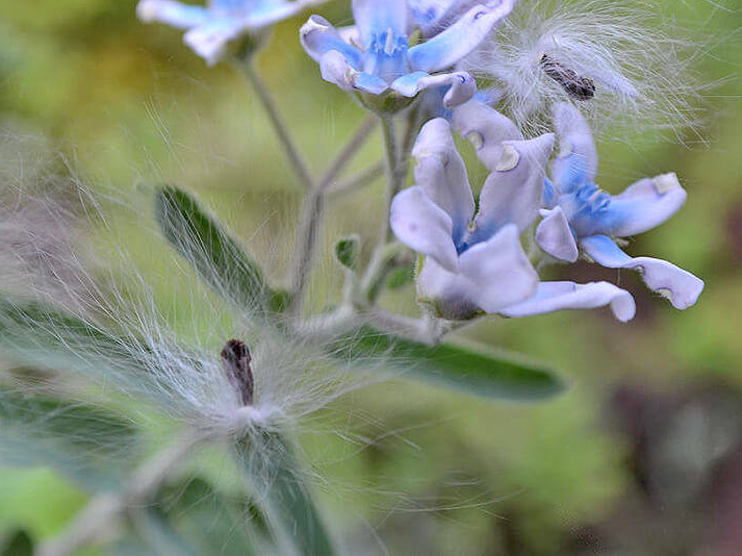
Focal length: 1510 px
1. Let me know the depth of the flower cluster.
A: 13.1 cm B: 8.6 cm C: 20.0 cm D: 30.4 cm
A
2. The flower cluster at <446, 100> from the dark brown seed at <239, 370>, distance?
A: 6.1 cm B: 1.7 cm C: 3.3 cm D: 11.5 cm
C
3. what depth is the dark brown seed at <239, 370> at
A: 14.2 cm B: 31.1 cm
A
